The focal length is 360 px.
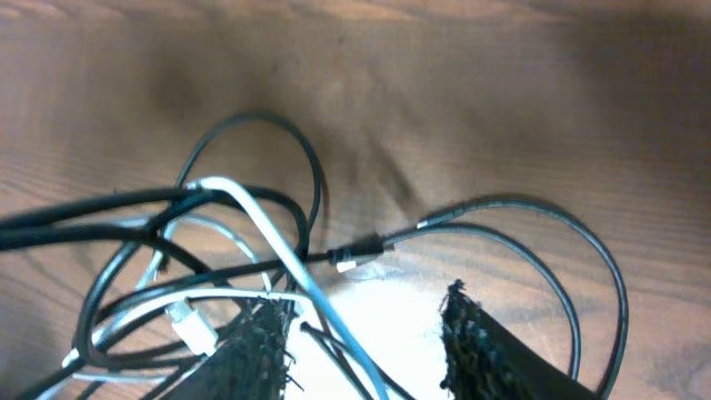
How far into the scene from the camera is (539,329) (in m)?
0.22

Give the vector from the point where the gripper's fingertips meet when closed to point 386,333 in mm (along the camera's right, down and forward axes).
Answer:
(23, 56, 147)

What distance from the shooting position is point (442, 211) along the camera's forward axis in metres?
0.24

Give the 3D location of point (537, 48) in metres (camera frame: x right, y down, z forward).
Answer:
(0.121, -0.098, 0.234)

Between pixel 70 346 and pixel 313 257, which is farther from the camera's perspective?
pixel 70 346

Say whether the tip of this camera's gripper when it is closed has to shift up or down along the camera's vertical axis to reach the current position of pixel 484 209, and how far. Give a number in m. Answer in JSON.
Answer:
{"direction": "up", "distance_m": 0.027}

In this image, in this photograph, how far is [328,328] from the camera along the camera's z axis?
0.25 m

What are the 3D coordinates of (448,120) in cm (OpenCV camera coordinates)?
(6.5, -5.3, 24.4)

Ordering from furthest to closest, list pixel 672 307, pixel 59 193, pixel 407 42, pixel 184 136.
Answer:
1. pixel 59 193
2. pixel 184 136
3. pixel 407 42
4. pixel 672 307

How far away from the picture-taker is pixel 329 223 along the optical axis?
259mm

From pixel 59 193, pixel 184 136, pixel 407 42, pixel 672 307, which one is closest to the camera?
pixel 672 307

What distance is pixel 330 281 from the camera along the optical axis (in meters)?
0.26

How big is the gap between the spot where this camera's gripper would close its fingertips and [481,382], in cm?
3.6

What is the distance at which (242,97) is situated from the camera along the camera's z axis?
286 mm

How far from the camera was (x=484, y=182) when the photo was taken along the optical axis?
0.770 ft

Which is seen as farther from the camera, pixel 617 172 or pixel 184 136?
pixel 184 136

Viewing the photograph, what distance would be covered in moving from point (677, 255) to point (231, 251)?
0.29 meters

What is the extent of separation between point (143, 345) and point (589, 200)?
0.34m

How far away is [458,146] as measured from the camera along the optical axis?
0.24 m

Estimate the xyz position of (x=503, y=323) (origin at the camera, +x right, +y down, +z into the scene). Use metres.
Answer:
(0.095, 0.079, 0.225)

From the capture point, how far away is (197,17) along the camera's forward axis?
304 mm

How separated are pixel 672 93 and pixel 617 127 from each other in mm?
35

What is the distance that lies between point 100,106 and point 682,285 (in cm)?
45.1

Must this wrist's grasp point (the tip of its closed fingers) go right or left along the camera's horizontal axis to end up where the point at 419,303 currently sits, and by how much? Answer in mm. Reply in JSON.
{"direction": "right", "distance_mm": 45}

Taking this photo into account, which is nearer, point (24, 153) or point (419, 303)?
point (419, 303)

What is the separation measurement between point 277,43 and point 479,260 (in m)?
0.22

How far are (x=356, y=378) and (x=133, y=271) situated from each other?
0.20 metres
